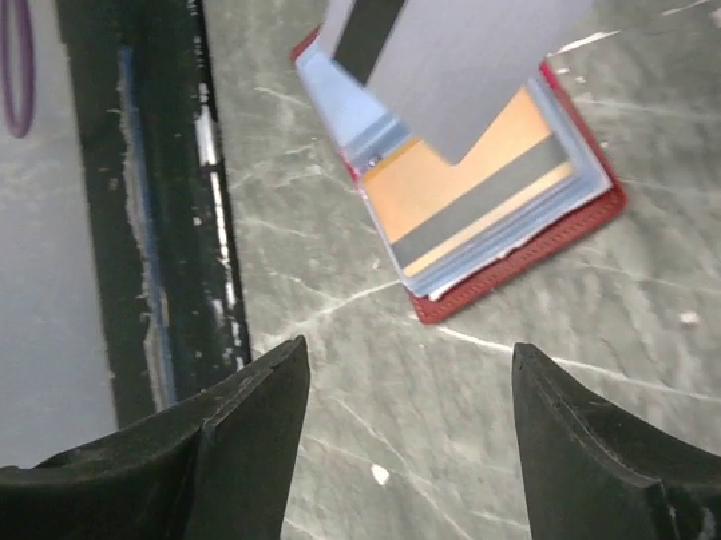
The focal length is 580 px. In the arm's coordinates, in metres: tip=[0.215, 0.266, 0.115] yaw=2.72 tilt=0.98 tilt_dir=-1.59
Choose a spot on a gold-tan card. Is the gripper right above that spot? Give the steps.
Gold-tan card: at (436, 201)
Going straight down, the gripper lands at: (547, 325)
Offset right in the image ≈ -0.044 m
Offset up in the image ≈ 0.054 m
Image right, in the arm's axes = (cos(yaw), sin(yaw)) = (cos(2.72), sin(2.72)) = (-0.912, 0.409)
Image up, in the arm's axes = (-sin(yaw), cos(yaw)) = (-0.409, -0.912)
Move = offset right * image right + offset up * image up = -0.044 * (-0.912, 0.409) + 0.054 * (-0.409, -0.912) = (0.018, -0.067) m
Target = tip + move = (0.215, 0.266) + (0.018, -0.067) = (0.233, 0.199) m
Length of the move = sqrt(0.018^2 + (-0.067)^2) = 0.069 m
Lined up (within 0.02 m)? 0.069 >= 0.02, so no
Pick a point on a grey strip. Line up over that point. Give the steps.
Grey strip: at (546, 157)
Going straight down, the gripper lands at: (547, 325)
Offset right in the image ≈ 0.006 m
Offset up in the image ≈ 0.068 m
Image right, in the arm's axes = (cos(yaw), sin(yaw)) = (cos(2.72), sin(2.72)) = (-0.912, 0.409)
Image up, in the arm's axes = (-sin(yaw), cos(yaw)) = (-0.409, -0.912)
Move = offset right * image right + offset up * image up = 0.006 * (-0.912, 0.409) + 0.068 * (-0.409, -0.912) = (-0.033, -0.060) m
Target = tip + move = (0.215, 0.266) + (-0.033, -0.060) = (0.182, 0.206) m
Length of the move = sqrt((-0.033)^2 + (-0.060)^2) = 0.068 m
Already lined up (within 0.02 m)? 0.068 >= 0.02, so no
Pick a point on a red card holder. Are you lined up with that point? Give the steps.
Red card holder: at (582, 221)
Going straight down, the gripper lands at: (547, 325)
Offset right in the image ≈ 0.017 m
Offset up in the image ≈ 0.043 m
Image right, in the arm's axes = (cos(yaw), sin(yaw)) = (cos(2.72), sin(2.72)) = (-0.912, 0.409)
Image up, in the arm's axes = (-sin(yaw), cos(yaw)) = (-0.409, -0.912)
Move = offset right * image right + offset up * image up = 0.017 * (-0.912, 0.409) + 0.043 * (-0.409, -0.912) = (-0.033, -0.032) m
Target = tip + move = (0.215, 0.266) + (-0.033, -0.032) = (0.182, 0.234) m
Length of the move = sqrt((-0.033)^2 + (-0.032)^2) = 0.046 m
Lined up (within 0.02 m)? 0.046 >= 0.02, so no
